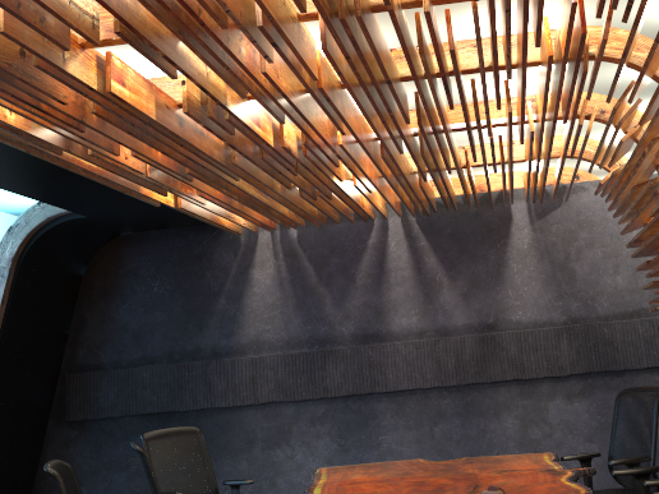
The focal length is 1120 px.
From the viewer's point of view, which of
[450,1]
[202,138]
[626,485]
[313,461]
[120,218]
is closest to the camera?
[450,1]

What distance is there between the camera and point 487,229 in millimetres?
11102

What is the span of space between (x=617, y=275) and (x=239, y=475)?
4.08 meters

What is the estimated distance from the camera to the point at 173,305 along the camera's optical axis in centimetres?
1154

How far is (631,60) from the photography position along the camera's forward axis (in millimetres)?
6120

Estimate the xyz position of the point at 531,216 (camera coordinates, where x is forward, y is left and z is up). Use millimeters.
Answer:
(11046, -1984, 297)

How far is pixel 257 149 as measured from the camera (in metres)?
7.64

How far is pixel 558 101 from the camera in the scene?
6451 mm

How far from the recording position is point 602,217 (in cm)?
1094

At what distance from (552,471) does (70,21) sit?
4.28 metres

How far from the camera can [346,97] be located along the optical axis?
6.62 meters

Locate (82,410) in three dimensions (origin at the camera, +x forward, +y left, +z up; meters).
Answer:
(11.56, 2.41, -1.56)

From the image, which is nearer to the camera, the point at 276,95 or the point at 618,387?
the point at 276,95

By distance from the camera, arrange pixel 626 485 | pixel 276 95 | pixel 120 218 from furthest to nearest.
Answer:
pixel 120 218
pixel 626 485
pixel 276 95

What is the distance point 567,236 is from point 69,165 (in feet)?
17.9

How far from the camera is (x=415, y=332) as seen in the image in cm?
1113

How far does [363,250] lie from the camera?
11284 millimetres

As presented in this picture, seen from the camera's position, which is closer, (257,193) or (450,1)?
(450,1)

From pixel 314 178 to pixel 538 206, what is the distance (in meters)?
3.22

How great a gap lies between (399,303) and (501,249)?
1.12m

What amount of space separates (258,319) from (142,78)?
5711mm

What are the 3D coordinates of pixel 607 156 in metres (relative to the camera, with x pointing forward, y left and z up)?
(8.00, -1.99, 0.64)

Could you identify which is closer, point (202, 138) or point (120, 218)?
point (202, 138)
